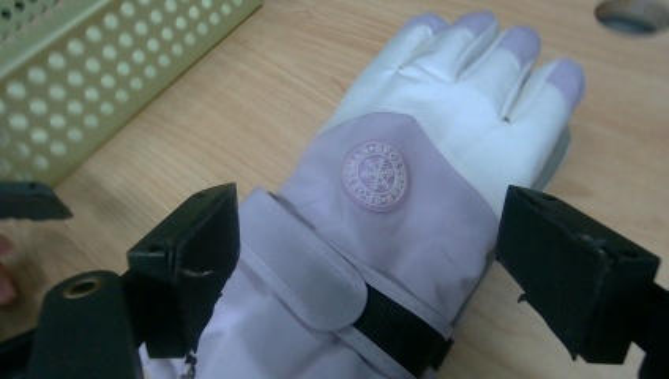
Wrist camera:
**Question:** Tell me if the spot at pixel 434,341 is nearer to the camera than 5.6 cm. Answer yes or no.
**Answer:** no

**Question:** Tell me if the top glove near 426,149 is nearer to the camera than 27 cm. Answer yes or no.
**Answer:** yes

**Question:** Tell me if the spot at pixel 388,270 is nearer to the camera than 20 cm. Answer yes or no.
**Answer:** yes

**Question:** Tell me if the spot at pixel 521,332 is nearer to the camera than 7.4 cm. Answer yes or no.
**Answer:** no

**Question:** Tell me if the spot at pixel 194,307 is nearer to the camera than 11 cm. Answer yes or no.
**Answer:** yes

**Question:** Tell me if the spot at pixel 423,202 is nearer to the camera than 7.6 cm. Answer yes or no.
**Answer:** no

